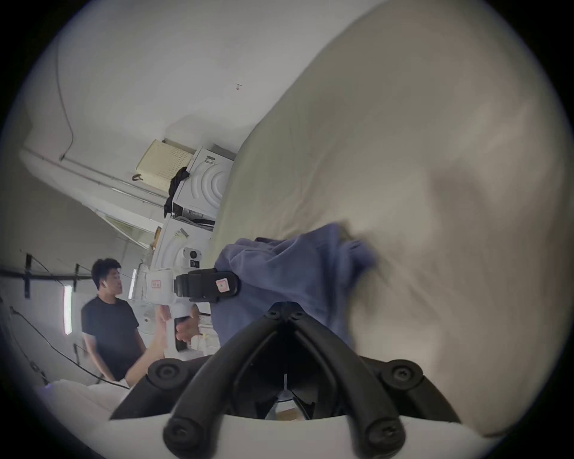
From the viewpoint of this photo, the surface at (198, 209) is one hundred eight centimetres away.
The 3D distance between the surface at (418, 157) and the surface at (198, 209) comes to one hundred twenty-two centimetres.
The distance from the camera to the surface at (195, 164) comes out to one hundred thirteen centimetres.
